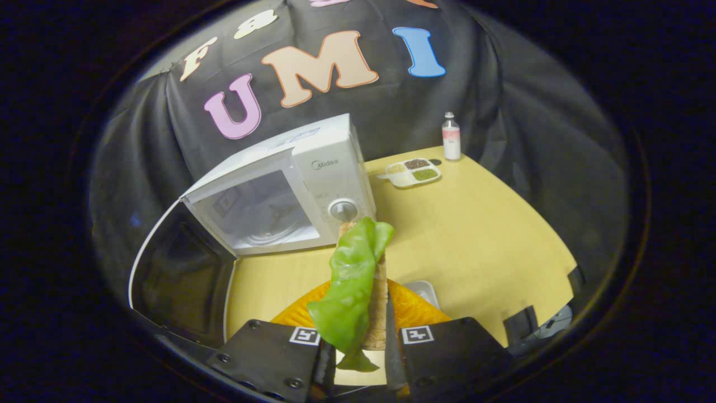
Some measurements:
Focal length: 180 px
Along the optical axis, the spot at pixel (x=370, y=171) is offset behind the spot at pixel (x=335, y=167) by 16.2 in.
Along the optical axis, the spot at pixel (x=253, y=116) is offset behind the spot at pixel (x=448, y=273) by 10.8 in.
The spot at pixel (x=387, y=85) is at a depth of 20.1 in.
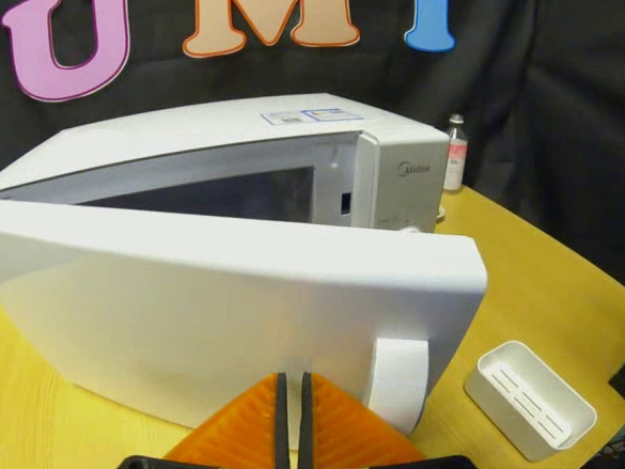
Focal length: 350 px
Along the optical axis, the spot at pixel (x=495, y=298) is offset behind the spot at pixel (x=459, y=399) by 5.1 in.
Along the optical axis, the spot at pixel (x=173, y=100) is offset behind the spot at pixel (x=15, y=186) by 15.1 in.
The spot at pixel (x=34, y=136) is at a depth of 19.4 in.
